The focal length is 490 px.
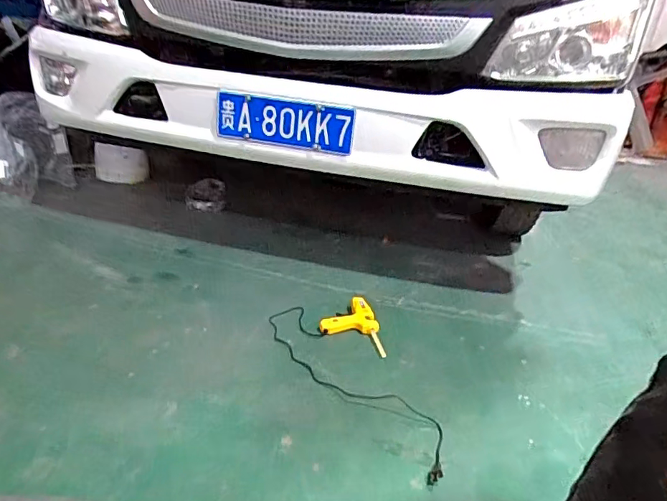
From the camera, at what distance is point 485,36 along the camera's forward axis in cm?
131.3

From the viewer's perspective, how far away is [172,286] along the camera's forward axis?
4.790ft

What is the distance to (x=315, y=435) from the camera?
96.2cm

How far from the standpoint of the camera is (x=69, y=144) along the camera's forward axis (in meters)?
2.29

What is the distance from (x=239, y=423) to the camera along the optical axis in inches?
38.41

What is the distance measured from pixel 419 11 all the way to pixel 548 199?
63.4 cm

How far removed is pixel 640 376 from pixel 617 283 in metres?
0.73

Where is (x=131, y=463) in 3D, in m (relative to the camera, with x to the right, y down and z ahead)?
(-0.350, 0.369, 0.857)

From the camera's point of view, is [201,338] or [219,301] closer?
[201,338]

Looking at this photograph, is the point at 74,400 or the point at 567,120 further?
the point at 567,120

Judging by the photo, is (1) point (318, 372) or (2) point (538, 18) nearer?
(1) point (318, 372)

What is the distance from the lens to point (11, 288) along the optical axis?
137.0 cm

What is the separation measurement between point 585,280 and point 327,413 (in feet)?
4.51

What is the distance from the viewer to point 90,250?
5.405ft

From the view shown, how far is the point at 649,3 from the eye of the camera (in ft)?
4.19

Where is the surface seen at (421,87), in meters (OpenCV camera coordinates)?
(0.254, -0.469, 1.427)

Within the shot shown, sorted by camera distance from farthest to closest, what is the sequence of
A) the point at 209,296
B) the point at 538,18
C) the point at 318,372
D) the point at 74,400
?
1. the point at 209,296
2. the point at 538,18
3. the point at 318,372
4. the point at 74,400

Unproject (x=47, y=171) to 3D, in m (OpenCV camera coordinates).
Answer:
(-1.297, -0.360, 2.244)

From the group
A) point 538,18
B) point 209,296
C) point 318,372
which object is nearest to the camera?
point 318,372

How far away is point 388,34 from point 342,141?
310mm

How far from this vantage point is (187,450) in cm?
90.4

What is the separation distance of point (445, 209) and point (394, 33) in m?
1.12

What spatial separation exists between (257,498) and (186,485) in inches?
4.91
